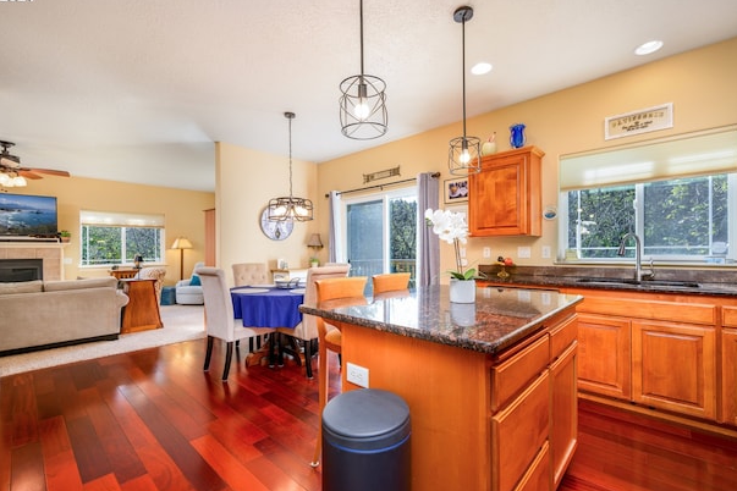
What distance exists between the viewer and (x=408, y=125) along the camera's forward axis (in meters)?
4.23

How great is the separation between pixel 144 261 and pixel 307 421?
7516mm

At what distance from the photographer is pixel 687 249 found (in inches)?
107

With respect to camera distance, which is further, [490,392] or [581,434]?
[581,434]

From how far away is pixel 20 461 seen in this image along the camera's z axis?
1.87 m

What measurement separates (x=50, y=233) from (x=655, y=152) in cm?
957

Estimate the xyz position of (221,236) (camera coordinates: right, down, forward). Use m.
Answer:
(-2.18, -0.13, 4.84)

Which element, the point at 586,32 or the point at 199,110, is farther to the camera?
the point at 199,110

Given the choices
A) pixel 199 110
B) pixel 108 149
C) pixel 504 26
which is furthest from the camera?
pixel 108 149

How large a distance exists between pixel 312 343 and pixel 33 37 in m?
3.49

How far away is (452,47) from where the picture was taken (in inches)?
102

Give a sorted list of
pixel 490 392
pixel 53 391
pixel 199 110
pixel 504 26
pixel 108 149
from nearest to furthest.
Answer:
pixel 490 392 → pixel 504 26 → pixel 53 391 → pixel 199 110 → pixel 108 149

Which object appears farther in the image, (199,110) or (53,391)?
(199,110)

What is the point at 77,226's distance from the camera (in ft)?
23.0

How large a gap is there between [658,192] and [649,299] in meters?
1.18

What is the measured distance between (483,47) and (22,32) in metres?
3.44

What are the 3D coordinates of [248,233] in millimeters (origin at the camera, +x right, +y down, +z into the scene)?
(-1894, -182, 5148)

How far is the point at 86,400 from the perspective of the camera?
262 cm

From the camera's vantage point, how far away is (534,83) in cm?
315

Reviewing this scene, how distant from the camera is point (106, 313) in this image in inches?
169

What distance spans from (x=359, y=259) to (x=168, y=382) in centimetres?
326

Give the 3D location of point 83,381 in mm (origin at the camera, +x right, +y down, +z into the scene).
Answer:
(-2602, 1246, 2981)

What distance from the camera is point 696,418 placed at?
85.3 inches
